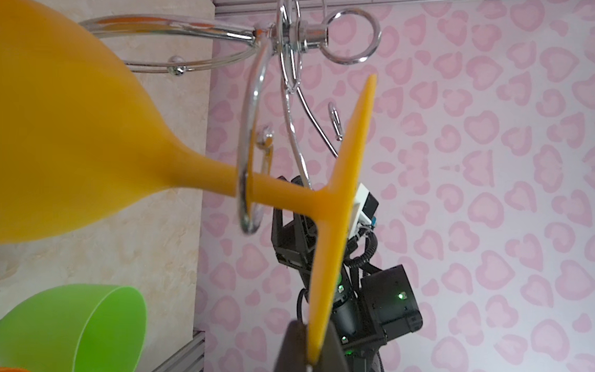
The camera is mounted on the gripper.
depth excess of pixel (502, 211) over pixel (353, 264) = 0.273 m
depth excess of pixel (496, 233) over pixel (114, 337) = 0.416 m
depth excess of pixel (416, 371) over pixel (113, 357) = 0.440 m
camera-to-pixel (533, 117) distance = 0.735 m
